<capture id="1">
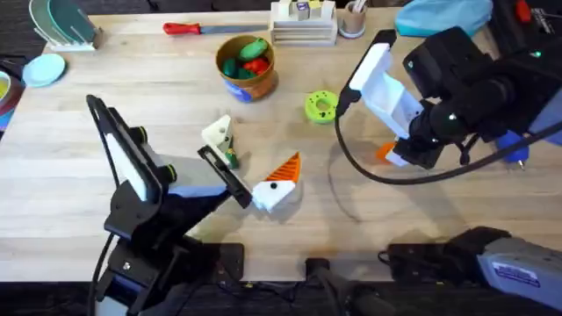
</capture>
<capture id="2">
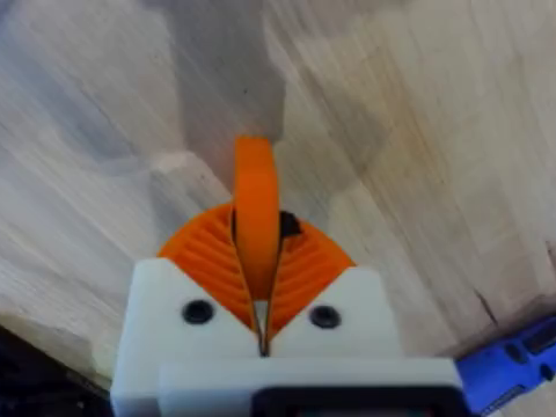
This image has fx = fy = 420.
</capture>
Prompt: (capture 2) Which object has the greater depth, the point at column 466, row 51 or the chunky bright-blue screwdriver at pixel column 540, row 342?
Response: chunky bright-blue screwdriver at pixel column 540, row 342

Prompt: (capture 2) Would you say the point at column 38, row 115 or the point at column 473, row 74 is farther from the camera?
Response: point at column 473, row 74

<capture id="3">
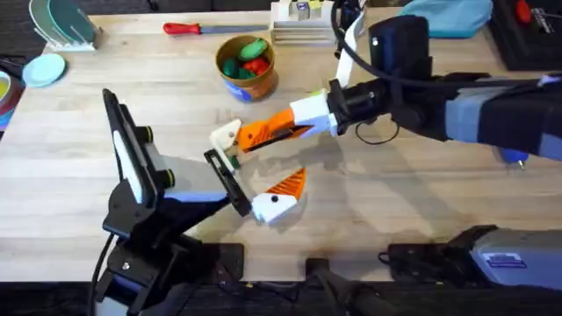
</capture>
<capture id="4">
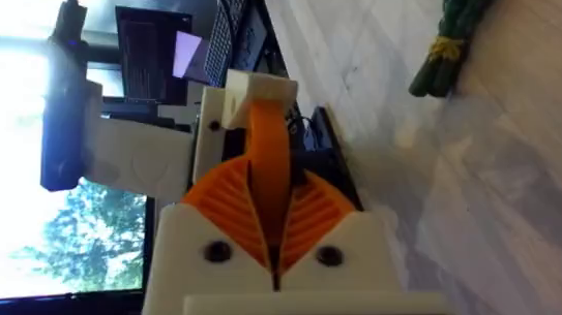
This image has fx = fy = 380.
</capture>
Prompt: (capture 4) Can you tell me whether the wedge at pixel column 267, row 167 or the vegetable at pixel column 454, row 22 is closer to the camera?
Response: wedge

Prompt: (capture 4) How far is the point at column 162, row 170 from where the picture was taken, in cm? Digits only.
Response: 29.8

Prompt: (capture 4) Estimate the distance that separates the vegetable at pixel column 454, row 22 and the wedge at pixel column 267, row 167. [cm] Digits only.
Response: 19.5

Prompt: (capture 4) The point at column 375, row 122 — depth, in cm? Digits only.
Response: 41.2

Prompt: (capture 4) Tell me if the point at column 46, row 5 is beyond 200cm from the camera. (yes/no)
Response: yes

